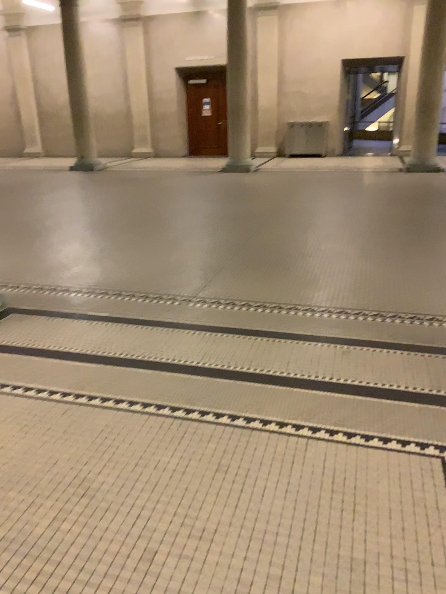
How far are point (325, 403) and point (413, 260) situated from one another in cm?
263

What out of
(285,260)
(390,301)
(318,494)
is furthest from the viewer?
(285,260)

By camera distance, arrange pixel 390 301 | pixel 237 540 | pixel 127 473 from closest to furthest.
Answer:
1. pixel 237 540
2. pixel 127 473
3. pixel 390 301

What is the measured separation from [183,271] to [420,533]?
128 inches

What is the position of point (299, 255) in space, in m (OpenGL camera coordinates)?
(0.78, 0.36, -5.00)

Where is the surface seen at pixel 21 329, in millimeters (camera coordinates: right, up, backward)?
(-1453, -282, -3574)

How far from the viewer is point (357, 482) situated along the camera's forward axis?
6.64 feet

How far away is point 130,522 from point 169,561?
24 cm

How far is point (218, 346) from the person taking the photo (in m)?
3.25

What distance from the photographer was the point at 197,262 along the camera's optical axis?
4.89m

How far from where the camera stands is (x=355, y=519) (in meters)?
1.86

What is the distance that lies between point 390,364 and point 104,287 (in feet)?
8.23

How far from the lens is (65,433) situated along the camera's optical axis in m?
2.39

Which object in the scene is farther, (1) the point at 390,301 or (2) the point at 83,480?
(1) the point at 390,301

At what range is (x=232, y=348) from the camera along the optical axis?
3217mm

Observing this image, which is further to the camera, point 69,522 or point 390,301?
point 390,301

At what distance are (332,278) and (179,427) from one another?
2467 mm

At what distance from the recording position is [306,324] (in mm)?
3537

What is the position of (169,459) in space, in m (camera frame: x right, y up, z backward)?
(-0.23, -0.75, -2.20)

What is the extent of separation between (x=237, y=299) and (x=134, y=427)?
183cm

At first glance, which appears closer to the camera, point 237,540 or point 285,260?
point 237,540

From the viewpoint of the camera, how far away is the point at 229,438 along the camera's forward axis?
2311 millimetres

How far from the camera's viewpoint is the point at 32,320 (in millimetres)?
3740
